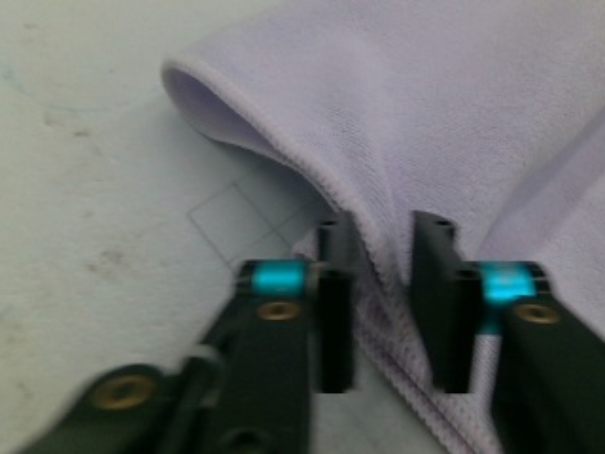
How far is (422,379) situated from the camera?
106 mm

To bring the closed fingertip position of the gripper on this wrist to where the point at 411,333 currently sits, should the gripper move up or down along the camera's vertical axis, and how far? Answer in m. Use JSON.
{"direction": "down", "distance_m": 0.019}

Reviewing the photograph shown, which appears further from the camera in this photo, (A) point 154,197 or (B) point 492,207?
(A) point 154,197

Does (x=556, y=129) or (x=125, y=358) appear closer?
(x=125, y=358)

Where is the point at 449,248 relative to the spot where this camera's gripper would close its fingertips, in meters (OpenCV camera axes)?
(0.009, -0.003, -0.030)

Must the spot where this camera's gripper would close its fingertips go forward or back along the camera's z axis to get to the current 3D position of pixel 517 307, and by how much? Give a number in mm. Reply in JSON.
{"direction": "back", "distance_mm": 43}

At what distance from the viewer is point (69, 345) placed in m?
0.13

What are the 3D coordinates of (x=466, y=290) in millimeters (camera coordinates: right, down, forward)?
(30, 12, 74)

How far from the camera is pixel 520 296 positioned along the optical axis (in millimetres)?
73

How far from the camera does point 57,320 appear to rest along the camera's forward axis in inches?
5.11

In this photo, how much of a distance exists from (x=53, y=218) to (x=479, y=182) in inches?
5.57

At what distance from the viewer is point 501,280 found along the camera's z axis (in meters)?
0.07

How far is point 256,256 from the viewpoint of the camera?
14.0 centimetres

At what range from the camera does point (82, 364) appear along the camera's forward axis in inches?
4.89

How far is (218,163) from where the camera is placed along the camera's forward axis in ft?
0.52

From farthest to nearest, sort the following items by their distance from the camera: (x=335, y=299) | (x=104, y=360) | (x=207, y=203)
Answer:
(x=207, y=203) → (x=104, y=360) → (x=335, y=299)

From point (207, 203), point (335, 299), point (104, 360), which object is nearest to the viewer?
point (335, 299)

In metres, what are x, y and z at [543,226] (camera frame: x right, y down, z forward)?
(0.084, 0.000, 0.136)

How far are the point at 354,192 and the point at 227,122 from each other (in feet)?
0.18

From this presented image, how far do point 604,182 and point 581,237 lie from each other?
0.117 feet

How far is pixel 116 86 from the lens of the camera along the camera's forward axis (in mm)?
173

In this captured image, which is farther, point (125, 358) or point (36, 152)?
point (36, 152)

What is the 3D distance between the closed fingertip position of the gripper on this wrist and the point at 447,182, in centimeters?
3.6

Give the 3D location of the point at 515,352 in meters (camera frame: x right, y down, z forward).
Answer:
(0.034, 0.020, 0.062)

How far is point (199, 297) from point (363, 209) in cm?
6.4

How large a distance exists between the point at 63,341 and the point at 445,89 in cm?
15.4

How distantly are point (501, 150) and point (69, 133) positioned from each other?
0.16 metres
